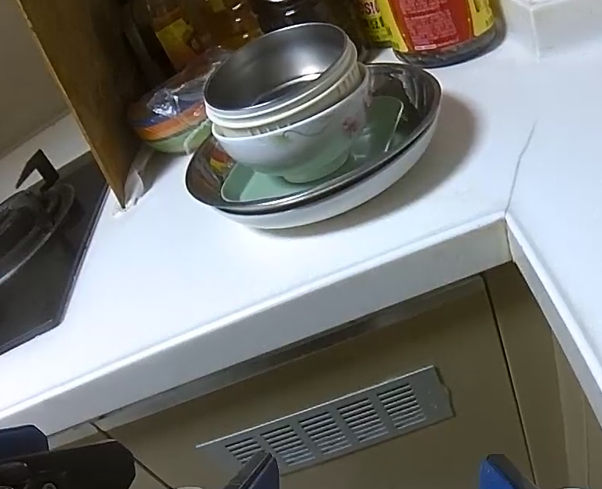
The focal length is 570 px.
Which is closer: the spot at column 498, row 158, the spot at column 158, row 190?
the spot at column 498, row 158
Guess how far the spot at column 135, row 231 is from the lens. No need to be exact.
57 cm
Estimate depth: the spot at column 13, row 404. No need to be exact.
44 cm
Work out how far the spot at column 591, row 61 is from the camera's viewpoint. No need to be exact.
47 cm
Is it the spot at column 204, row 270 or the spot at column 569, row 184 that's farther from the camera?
the spot at column 204, row 270
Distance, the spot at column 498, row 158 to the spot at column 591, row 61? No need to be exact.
17 cm
